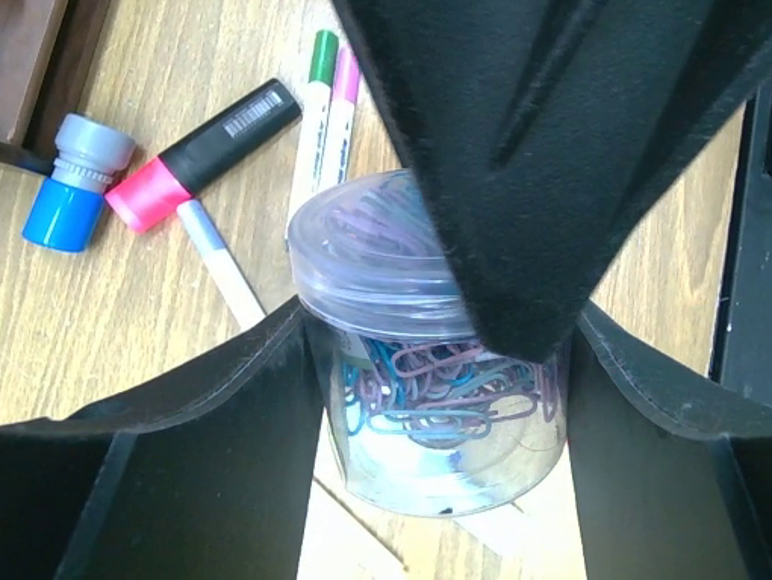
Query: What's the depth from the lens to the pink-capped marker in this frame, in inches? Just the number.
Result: 12.7
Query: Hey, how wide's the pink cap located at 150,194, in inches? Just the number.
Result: 1.3
